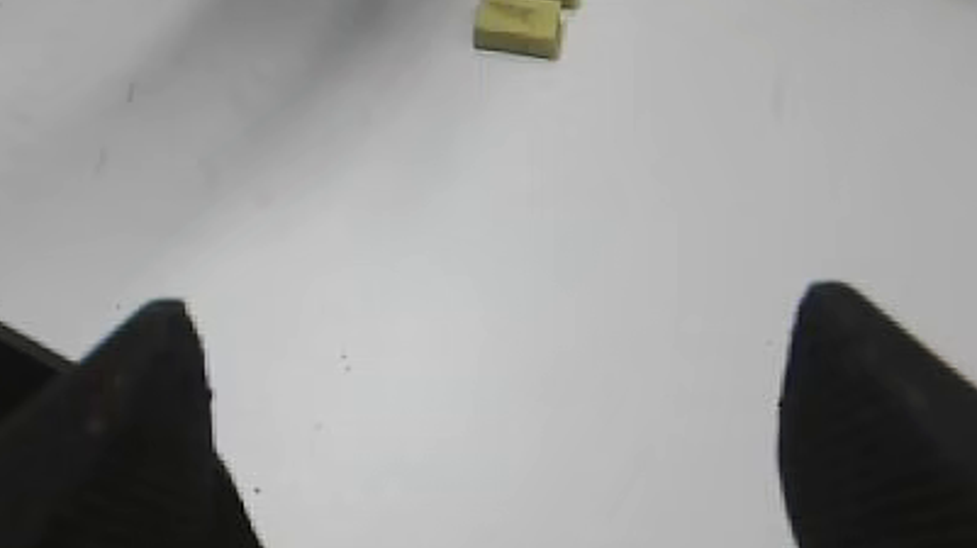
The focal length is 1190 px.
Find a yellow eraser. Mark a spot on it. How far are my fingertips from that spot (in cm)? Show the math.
Where the fingertips would meet: at (503, 386), depth ≈ 12.1 cm
Yellow eraser: at (517, 23), depth ≈ 44.3 cm
Forward = object depth - fingertip depth = 44.3 - 12.1 = 32.2 cm
Right of the fingertips ≈ 0.2 cm
Down from the fingertips ≈ -6.7 cm
Total distance = √(forward² + right² + down²) = √(32.2² + 0.2² + (-6.7)²) = 32.9 cm
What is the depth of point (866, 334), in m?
0.106
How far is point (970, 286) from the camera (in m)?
0.392
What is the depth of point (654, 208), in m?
0.407
